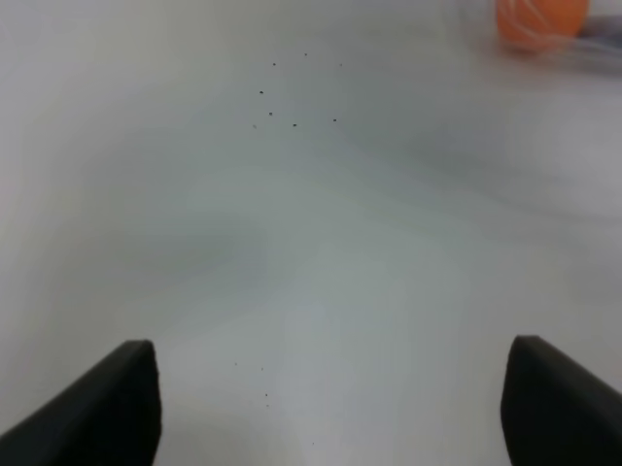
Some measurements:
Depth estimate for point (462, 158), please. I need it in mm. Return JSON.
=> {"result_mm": 461}
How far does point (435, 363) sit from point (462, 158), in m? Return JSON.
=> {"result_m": 0.177}
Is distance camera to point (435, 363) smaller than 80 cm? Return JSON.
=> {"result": true}
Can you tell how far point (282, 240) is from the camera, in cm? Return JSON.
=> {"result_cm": 41.7}
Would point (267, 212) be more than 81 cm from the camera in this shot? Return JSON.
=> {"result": false}
